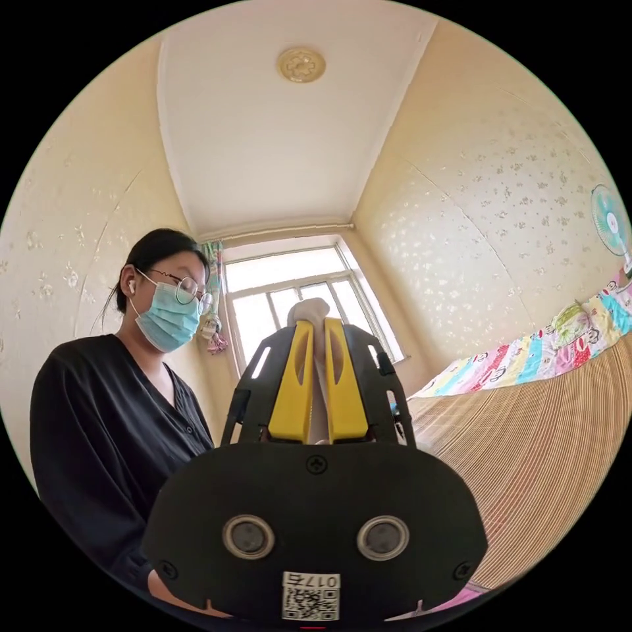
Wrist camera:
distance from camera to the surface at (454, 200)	47.9 in
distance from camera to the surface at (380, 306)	93.3 in
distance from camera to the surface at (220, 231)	89.3 in
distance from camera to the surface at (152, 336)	11.1 in
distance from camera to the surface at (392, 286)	94.7 in
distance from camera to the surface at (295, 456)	1.8 in
